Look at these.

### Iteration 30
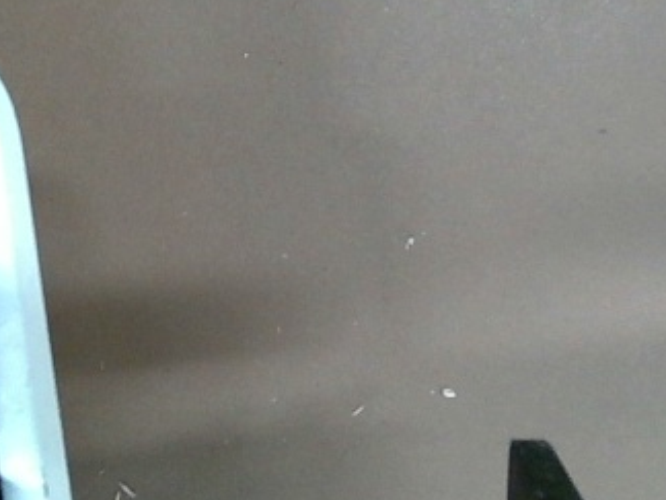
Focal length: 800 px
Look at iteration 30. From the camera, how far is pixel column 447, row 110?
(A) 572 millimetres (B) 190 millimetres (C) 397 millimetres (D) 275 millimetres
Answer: (D) 275 millimetres
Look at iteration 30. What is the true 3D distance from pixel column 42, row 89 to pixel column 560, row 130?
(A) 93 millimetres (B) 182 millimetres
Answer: (B) 182 millimetres

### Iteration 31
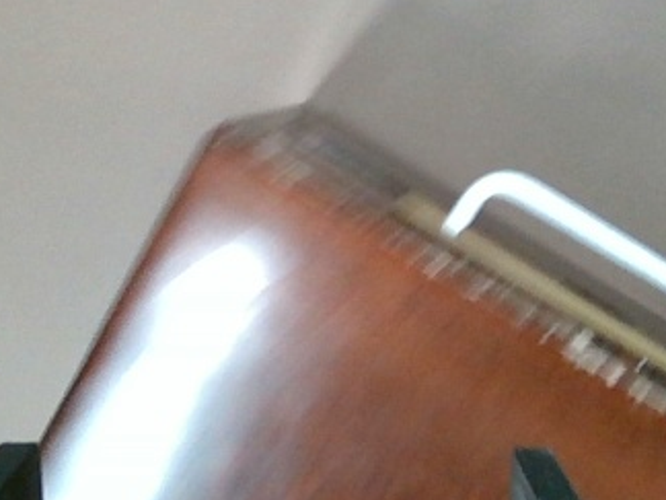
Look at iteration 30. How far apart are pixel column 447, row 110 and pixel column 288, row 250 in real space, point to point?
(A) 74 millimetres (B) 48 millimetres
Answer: (A) 74 millimetres
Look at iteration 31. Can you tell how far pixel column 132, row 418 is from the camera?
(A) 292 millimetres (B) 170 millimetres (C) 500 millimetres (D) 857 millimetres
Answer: (A) 292 millimetres
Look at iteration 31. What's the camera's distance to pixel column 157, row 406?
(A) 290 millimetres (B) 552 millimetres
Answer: (A) 290 millimetres
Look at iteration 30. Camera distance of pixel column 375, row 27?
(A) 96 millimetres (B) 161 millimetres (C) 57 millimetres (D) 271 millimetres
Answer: (D) 271 millimetres
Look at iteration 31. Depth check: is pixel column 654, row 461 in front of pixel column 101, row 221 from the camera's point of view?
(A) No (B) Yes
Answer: (B) Yes
